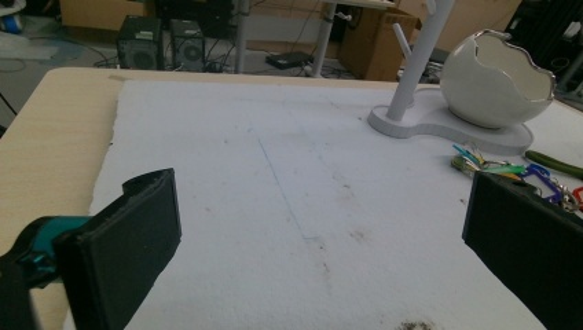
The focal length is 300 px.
### Is the cracked-egg-shaped white bowl at <497, 87> too wide for the fingers, given they open to 80 mm? Answer in JSON.
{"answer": true}

### Holding the camera still, in which sideways direction must the cracked-egg-shaped white bowl at <497, 87> be moved to be centred in the image? Answer in JSON.
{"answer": "left"}

### which way should the white stand at <429, 120> move sideways to be horizontally centered in the image? one word please. Answer in JSON.
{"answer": "left"}

